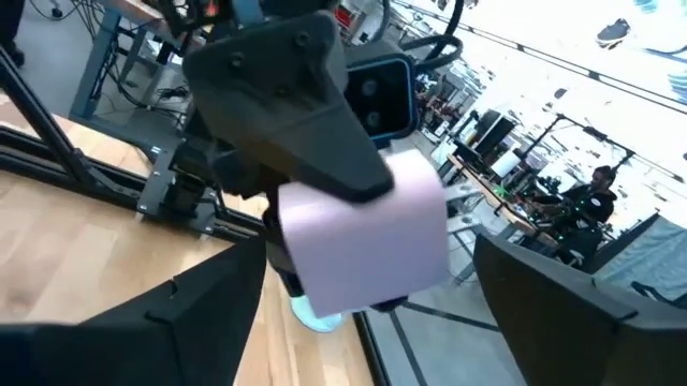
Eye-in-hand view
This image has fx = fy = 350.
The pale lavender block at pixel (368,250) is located 1.9 cm from the end effector's fingertips.
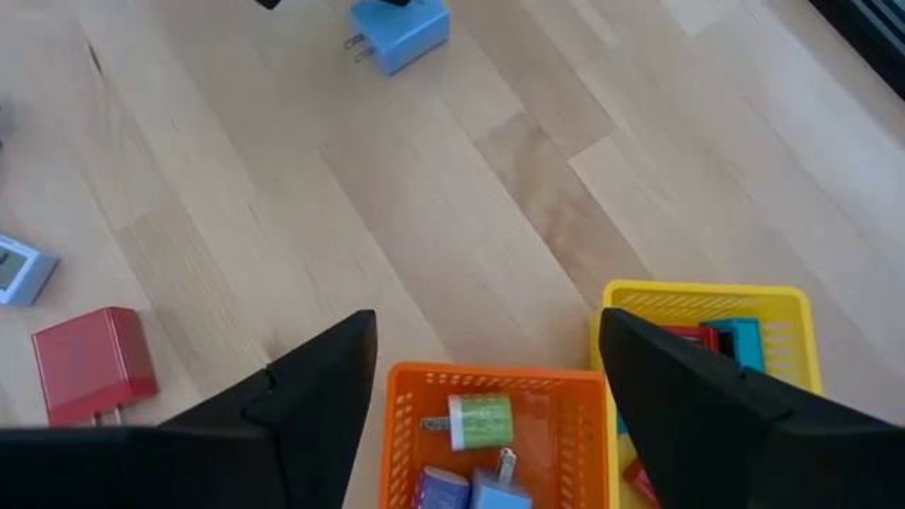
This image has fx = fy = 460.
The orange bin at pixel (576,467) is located 18.2 cm from the end effector's fingertips.
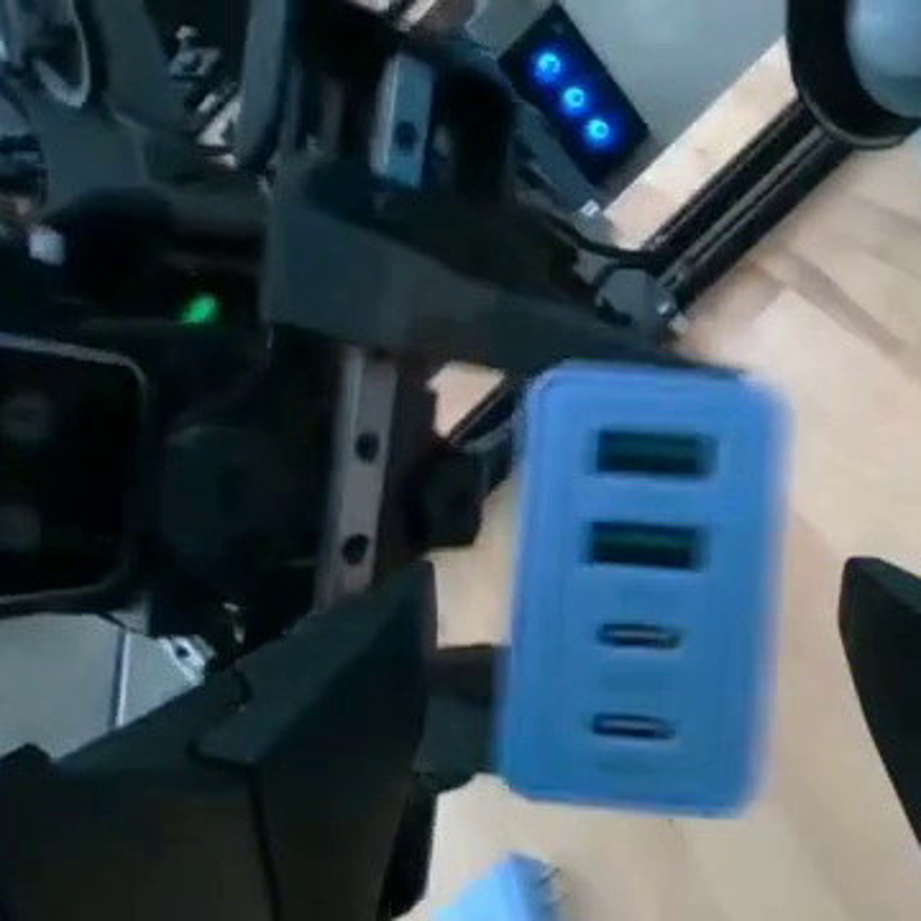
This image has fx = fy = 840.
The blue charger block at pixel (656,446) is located 2.8 cm from the end effector's fingertips.
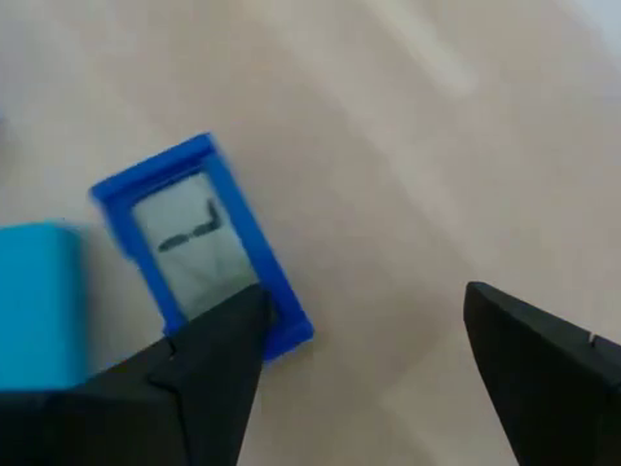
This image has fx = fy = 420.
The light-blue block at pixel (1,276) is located 9.3 cm from the end effector's fingertips.
